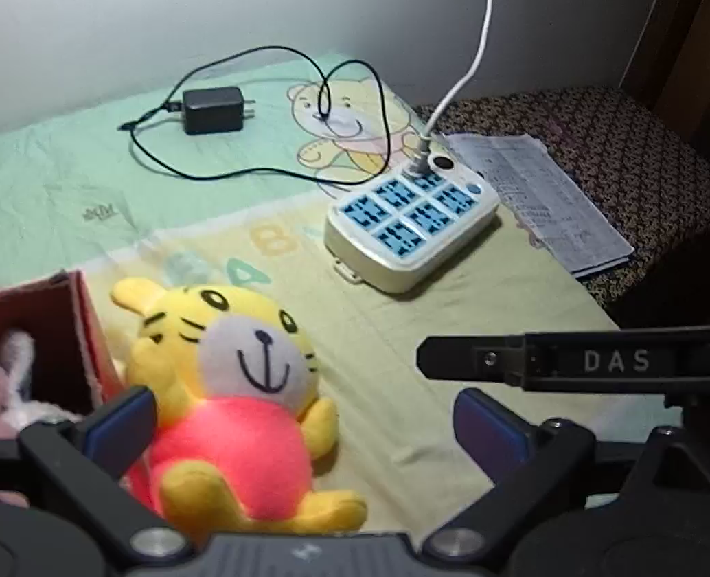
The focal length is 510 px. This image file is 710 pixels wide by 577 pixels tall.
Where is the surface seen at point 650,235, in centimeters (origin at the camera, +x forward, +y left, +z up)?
(75.7, -50.2, 8.4)

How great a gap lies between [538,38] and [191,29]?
2.293 feet

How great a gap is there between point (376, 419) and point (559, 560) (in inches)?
11.56

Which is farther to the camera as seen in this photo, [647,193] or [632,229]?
[647,193]

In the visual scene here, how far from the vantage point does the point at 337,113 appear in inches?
22.68

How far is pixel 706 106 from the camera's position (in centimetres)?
108.8

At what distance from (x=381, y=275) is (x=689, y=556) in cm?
35.6

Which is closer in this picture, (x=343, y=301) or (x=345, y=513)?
(x=345, y=513)

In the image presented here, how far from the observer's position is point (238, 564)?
5.5 centimetres

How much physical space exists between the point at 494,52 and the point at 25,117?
0.787m

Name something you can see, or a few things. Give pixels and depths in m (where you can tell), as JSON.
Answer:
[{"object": "black charger", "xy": [211, 110], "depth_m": 0.497}, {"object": "yellow tiger plush", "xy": [237, 395], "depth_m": 0.257}, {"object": "red cardboard box", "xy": [75, 321]}, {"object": "white power strip", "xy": [408, 229], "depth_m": 0.423}]

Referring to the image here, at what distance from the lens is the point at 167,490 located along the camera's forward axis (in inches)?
7.46

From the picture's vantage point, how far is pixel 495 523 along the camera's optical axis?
0.067 meters

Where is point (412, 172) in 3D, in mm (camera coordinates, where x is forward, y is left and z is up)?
(464, -54, 107)

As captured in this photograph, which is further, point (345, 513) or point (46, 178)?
point (46, 178)

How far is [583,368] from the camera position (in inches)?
5.43

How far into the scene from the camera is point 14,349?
21.6 cm

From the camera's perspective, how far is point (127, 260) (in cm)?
39.4
